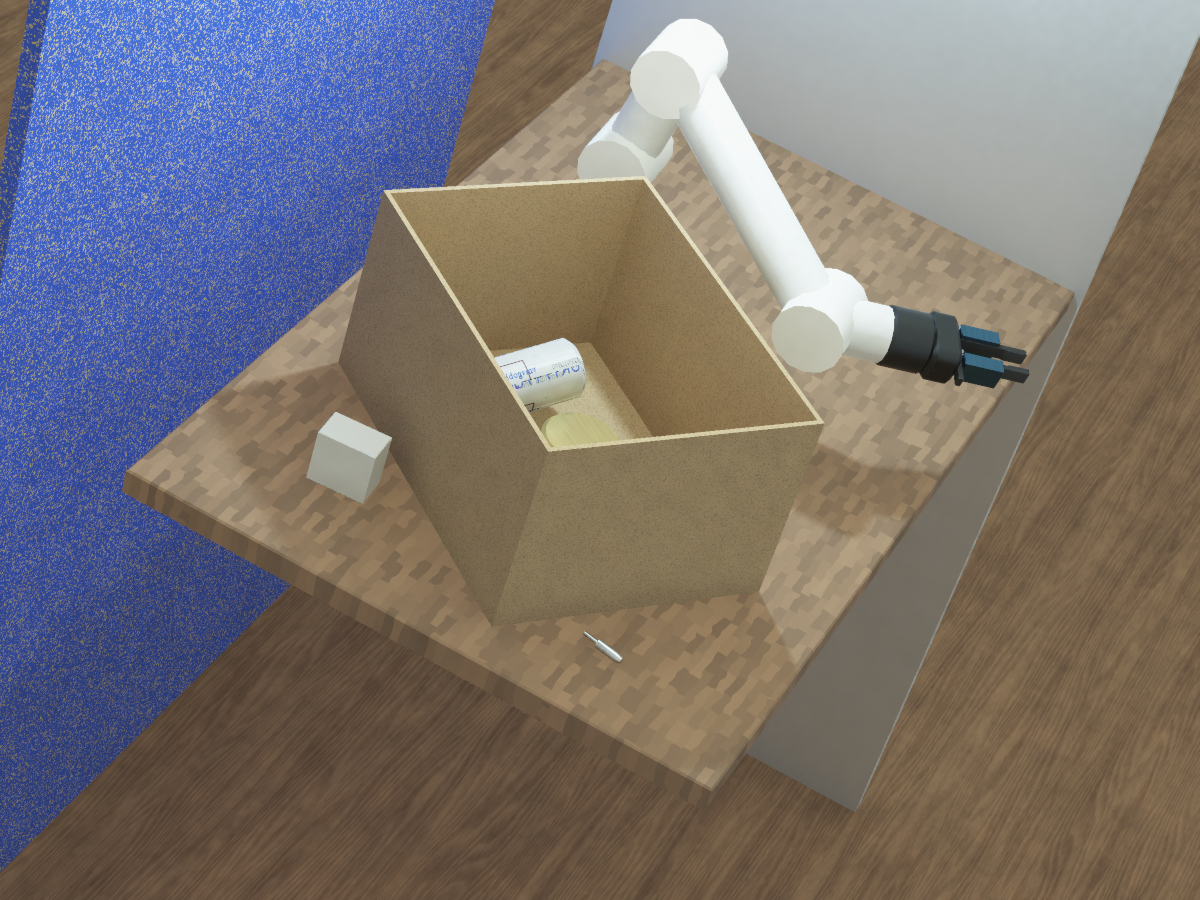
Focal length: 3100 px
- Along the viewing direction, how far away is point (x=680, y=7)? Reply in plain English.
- 12.2 feet.
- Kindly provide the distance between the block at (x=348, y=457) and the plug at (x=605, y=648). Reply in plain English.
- That's roughly 1.0 feet.
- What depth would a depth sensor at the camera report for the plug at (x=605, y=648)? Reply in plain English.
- I'd estimate 9.7 feet.
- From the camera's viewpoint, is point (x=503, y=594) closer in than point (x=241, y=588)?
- Yes.
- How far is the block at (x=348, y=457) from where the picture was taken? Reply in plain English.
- Approximately 9.9 feet.
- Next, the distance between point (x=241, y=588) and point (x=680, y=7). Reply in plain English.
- That's roughly 3.2 feet.
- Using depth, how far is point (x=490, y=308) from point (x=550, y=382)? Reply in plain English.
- About 0.4 feet apart.
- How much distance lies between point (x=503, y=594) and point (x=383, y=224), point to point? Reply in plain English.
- 1.3 feet or so.
